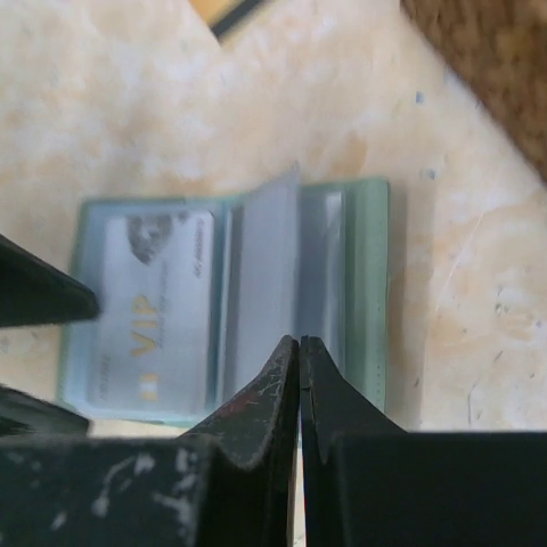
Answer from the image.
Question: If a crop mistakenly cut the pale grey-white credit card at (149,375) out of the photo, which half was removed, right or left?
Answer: Left.

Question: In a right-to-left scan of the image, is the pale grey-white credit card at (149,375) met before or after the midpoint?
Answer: After.

